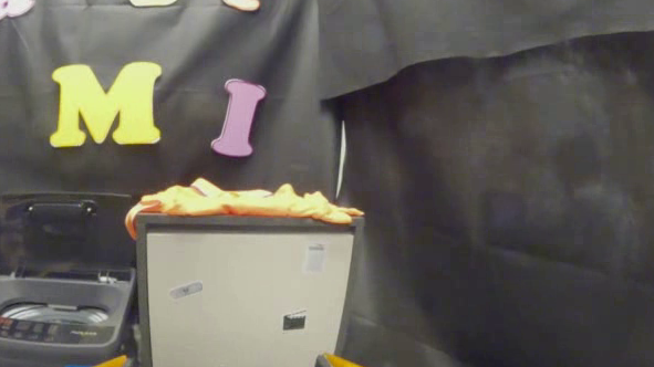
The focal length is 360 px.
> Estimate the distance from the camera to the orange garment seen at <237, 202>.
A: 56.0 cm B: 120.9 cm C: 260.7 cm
A
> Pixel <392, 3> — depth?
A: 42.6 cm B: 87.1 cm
B
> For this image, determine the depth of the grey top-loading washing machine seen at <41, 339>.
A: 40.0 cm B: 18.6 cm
A
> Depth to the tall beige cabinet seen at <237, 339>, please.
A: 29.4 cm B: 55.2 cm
B
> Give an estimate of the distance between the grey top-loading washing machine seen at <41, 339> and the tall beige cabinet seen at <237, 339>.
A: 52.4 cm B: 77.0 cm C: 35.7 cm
C
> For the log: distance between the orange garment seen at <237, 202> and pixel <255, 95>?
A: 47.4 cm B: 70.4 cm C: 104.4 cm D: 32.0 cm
B
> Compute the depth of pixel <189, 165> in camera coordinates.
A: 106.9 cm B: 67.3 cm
A
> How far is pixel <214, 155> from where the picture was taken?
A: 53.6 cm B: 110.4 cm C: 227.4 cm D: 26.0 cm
B
